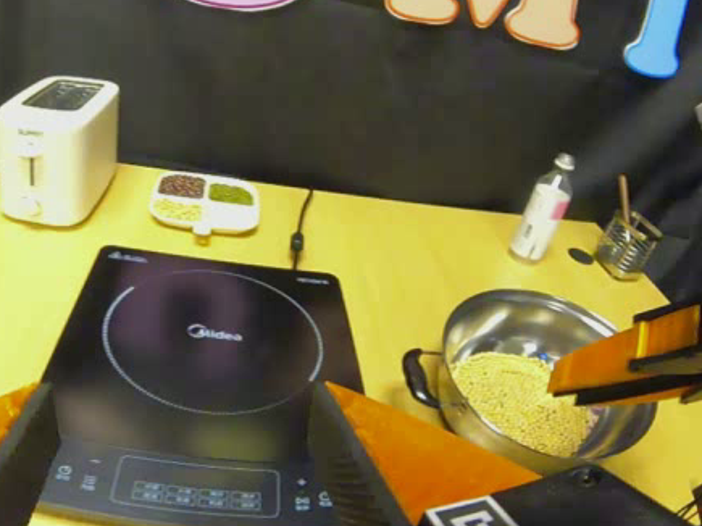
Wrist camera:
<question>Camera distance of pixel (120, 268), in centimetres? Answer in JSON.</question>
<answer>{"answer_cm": 46.7}</answer>
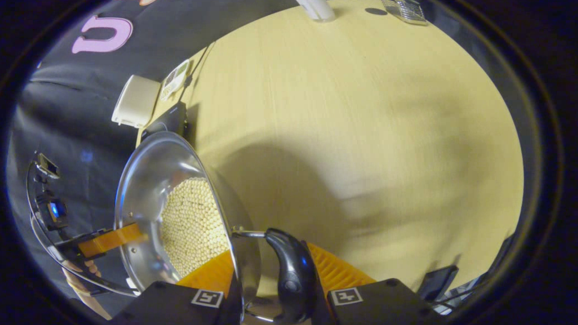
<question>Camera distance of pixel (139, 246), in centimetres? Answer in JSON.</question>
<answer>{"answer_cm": 18.5}</answer>
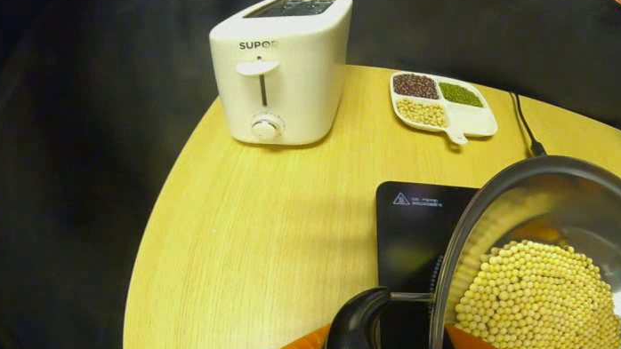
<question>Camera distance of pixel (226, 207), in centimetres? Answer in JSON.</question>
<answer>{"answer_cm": 29.7}</answer>
